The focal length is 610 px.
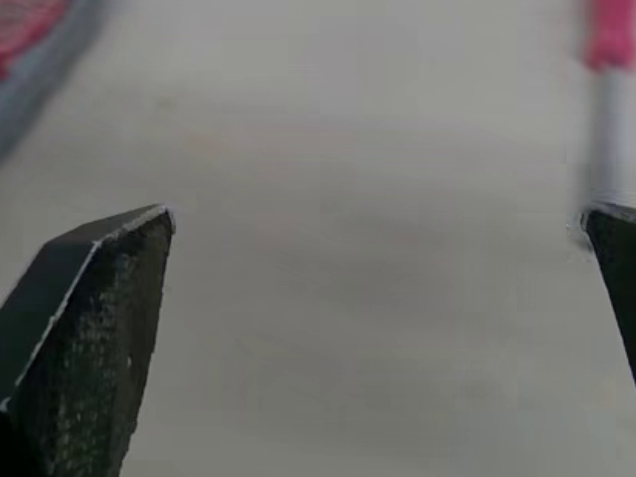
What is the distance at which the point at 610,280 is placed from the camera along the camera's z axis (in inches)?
3.77

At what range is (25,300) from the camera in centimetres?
6.5

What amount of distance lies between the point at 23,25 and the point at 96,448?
252 millimetres

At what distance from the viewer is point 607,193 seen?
0.20m

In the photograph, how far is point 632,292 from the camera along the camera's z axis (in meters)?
0.09

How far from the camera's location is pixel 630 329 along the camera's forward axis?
0.09 meters

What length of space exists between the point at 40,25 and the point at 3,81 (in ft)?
0.10

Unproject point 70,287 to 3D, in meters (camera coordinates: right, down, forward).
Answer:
(-0.027, 0.005, 0.066)

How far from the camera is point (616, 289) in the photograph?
0.09 m

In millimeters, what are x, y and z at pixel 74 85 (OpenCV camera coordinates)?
(-110, -69, 270)

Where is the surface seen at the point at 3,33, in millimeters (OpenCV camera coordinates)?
(-140, -91, 263)

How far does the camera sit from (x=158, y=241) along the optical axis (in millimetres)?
95

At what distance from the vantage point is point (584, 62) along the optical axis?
248 mm

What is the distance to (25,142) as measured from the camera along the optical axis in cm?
24.9

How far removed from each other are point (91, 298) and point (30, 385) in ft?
0.04
